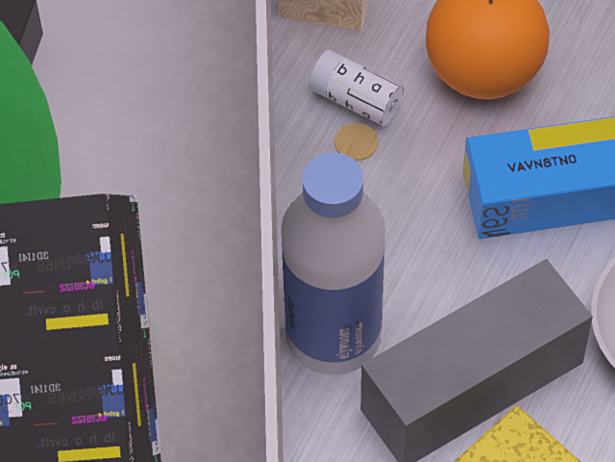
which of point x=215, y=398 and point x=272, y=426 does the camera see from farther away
point x=215, y=398
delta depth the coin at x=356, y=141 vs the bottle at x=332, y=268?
6.8 in
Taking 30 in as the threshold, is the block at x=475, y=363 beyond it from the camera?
yes
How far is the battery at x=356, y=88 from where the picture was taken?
49.0 in
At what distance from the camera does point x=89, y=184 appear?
48.7 in
